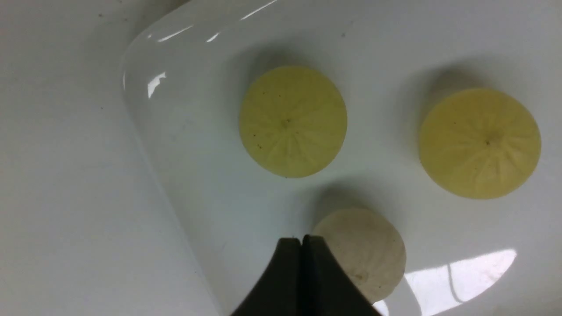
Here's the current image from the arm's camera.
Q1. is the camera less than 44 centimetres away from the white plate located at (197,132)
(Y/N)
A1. Y.

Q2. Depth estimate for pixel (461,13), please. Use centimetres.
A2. Approx. 20.7 centimetres.

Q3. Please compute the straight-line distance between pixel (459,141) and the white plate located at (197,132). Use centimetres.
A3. Approx. 13.8 centimetres.

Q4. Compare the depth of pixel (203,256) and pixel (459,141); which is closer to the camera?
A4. Pixel (459,141).

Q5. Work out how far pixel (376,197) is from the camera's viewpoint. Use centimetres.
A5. Approx. 22.8 centimetres.

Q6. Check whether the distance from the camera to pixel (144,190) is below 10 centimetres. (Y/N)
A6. N.

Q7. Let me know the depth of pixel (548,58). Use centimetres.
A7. Approx. 20.6 centimetres.

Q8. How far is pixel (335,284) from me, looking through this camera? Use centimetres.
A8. Approx. 8.8 centimetres.

